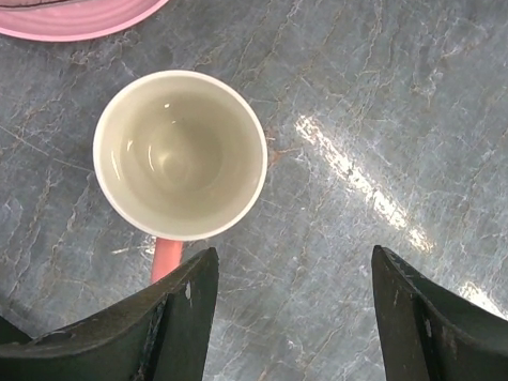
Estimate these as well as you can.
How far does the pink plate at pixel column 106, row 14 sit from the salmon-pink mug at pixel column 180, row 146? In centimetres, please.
roughly 9.3 cm

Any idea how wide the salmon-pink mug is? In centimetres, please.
roughly 8.0 cm

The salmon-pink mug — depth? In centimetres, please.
roughly 29.9 cm

